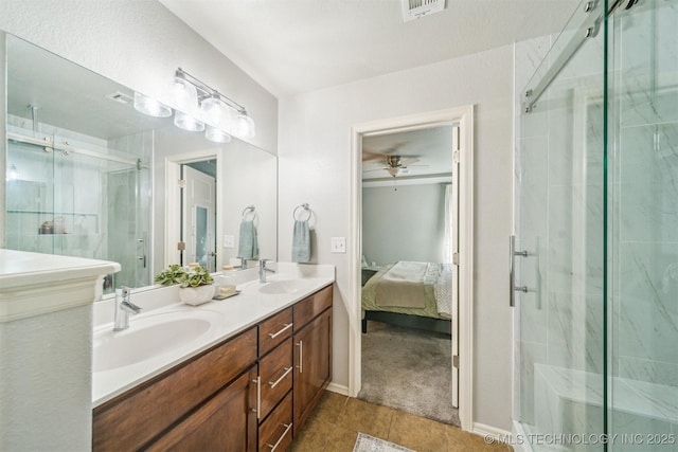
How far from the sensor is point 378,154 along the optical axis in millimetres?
3871

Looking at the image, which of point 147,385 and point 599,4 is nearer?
point 147,385

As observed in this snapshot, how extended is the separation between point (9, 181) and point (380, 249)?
5.53 m

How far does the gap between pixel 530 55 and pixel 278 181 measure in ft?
6.18

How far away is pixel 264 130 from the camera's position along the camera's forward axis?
205 cm

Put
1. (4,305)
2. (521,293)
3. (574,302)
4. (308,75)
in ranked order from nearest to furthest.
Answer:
(4,305)
(574,302)
(521,293)
(308,75)

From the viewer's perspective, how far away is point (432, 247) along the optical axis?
5.56 metres

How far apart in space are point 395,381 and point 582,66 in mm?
2281

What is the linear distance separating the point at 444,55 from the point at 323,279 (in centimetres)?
171

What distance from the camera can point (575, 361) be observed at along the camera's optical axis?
125 cm

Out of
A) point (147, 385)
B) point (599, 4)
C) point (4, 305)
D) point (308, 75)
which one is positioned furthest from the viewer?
point (308, 75)

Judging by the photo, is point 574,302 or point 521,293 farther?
point 521,293

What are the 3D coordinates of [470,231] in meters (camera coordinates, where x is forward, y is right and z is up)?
(1.65, 0.84, -0.03)

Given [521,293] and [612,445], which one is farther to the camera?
[521,293]

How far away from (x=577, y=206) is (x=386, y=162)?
321 centimetres

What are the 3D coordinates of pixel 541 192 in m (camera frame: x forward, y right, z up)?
(1.45, 1.13, 0.19)

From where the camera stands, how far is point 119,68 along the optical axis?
3.70 feet

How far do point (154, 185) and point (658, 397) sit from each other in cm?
248

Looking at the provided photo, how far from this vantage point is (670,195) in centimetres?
106

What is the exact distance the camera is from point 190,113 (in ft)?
4.70

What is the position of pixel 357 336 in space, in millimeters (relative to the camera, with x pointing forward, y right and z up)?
(1949, 139, -824)

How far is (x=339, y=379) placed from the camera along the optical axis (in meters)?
1.98

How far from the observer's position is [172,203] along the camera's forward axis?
139 cm
